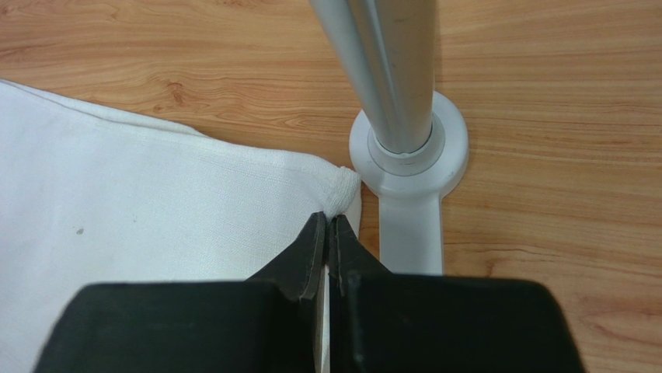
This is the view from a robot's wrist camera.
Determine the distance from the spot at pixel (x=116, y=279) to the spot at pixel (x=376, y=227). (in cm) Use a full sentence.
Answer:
Going straight from the spot at pixel (x=116, y=279) to the spot at pixel (x=376, y=227) covers 18.4 cm.
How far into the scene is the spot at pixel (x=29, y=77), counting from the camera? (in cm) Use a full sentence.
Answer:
The camera depth at the spot at pixel (x=29, y=77) is 31.4 cm.
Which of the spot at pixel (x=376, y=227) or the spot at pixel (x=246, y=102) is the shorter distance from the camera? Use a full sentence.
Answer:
Checking the spot at pixel (x=376, y=227) against the spot at pixel (x=246, y=102), the one with less depth is the spot at pixel (x=376, y=227).
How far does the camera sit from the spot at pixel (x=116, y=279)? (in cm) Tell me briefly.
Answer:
The depth of the spot at pixel (x=116, y=279) is 23.1 cm.
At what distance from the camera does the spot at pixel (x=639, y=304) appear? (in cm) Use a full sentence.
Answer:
Relative to the camera, the spot at pixel (x=639, y=304) sits at a depth of 14.3 cm.
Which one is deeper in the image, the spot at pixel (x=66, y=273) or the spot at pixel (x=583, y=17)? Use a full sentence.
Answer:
Between the spot at pixel (x=583, y=17) and the spot at pixel (x=66, y=273), the one lying at greater depth is the spot at pixel (x=66, y=273).
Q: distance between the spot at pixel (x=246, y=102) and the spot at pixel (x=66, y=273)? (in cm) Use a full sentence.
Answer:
From the spot at pixel (x=246, y=102) to the spot at pixel (x=66, y=273) it is 18.6 cm.
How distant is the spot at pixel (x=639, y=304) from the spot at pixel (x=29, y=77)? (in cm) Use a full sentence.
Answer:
The spot at pixel (x=639, y=304) lies at a distance from the spot at pixel (x=29, y=77) of about 47.5 cm.
